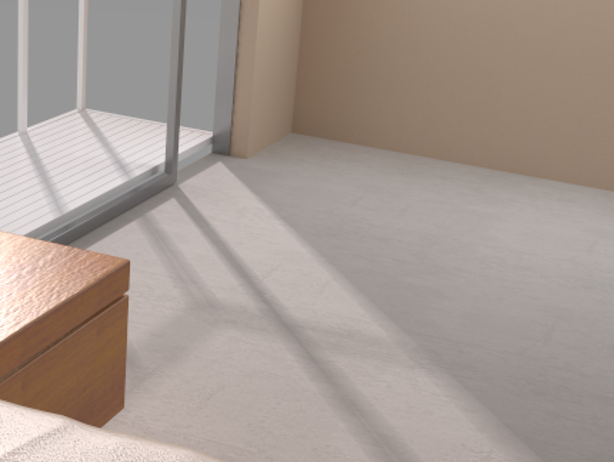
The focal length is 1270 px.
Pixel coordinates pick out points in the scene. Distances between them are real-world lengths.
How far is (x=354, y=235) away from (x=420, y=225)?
13.3 inches

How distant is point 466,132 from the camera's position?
606 cm

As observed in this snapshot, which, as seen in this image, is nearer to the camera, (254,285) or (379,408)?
(379,408)

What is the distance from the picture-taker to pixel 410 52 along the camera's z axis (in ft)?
19.9

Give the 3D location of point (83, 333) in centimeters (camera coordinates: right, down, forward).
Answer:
(-49, 23, 276)

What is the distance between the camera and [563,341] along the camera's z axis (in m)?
4.16

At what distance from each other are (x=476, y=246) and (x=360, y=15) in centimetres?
160

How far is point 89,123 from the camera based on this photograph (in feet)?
19.3

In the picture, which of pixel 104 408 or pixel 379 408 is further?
pixel 379 408

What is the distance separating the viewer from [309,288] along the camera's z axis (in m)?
4.40

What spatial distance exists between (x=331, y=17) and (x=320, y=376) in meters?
2.81

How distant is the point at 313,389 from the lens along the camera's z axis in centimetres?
365

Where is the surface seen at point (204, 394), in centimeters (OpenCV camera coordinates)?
(-29, 46, 356)

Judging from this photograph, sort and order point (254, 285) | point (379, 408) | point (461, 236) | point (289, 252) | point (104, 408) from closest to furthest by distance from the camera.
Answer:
point (104, 408)
point (379, 408)
point (254, 285)
point (289, 252)
point (461, 236)

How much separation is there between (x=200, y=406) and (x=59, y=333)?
2.94 ft

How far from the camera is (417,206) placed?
540cm

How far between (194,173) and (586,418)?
8.04 feet

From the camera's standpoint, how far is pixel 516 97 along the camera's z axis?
5.94 meters

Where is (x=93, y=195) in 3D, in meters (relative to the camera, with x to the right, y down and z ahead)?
(-0.83, -0.14, 4.91)

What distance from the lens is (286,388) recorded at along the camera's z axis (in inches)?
143

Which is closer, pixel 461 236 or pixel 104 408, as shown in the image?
pixel 104 408

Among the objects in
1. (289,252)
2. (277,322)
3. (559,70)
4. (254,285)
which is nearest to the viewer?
(277,322)

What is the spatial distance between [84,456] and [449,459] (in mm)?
1495
